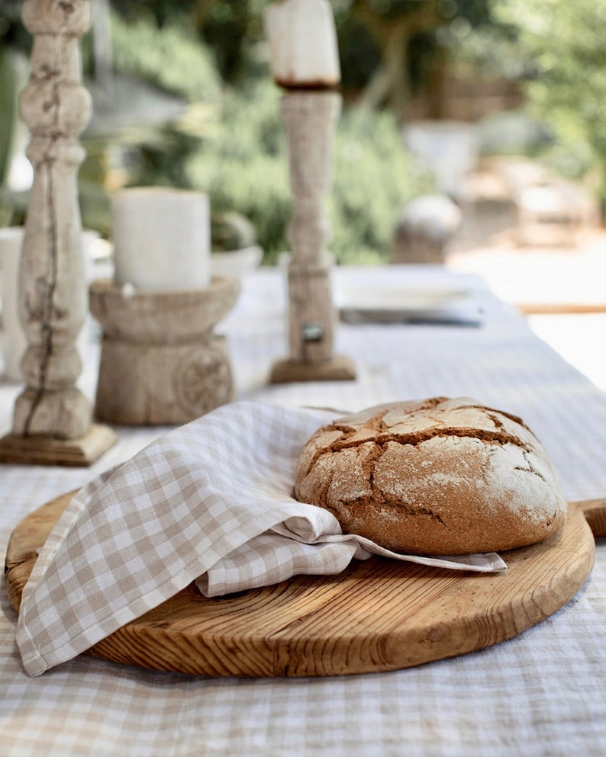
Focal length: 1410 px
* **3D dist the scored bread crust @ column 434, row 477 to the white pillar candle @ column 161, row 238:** 510 millimeters.
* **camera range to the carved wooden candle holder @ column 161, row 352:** 1446 millimeters.
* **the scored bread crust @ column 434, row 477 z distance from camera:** 1056 millimeters.
